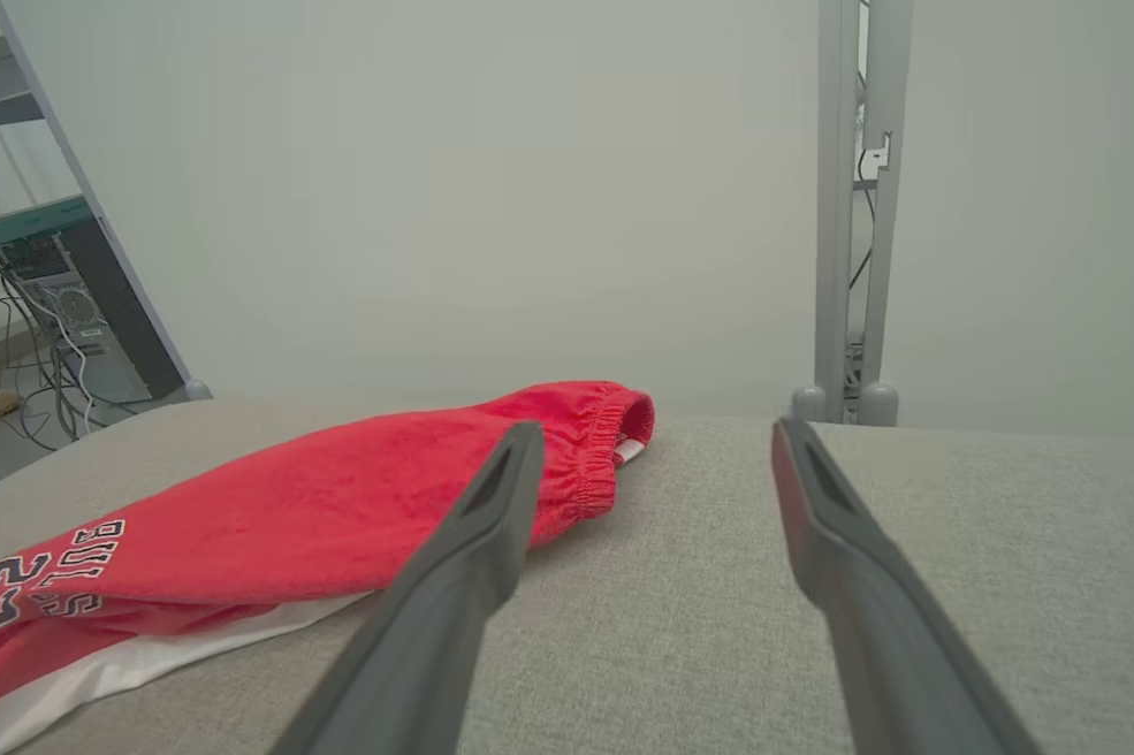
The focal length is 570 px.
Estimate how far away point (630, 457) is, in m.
0.331
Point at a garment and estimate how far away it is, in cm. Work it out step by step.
Pixel: (295, 528)
Endpoints: (239, 460), (302, 624)
Apparent span = sqrt((302 - 239)**2 + (624 - 460)**2) = 176 px
True span ~ 7.9 cm
Depth = focal length * true span / apparent span = 570 * 7.9 / 176 = 25.6 cm
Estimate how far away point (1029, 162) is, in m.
0.486
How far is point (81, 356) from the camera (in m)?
1.228
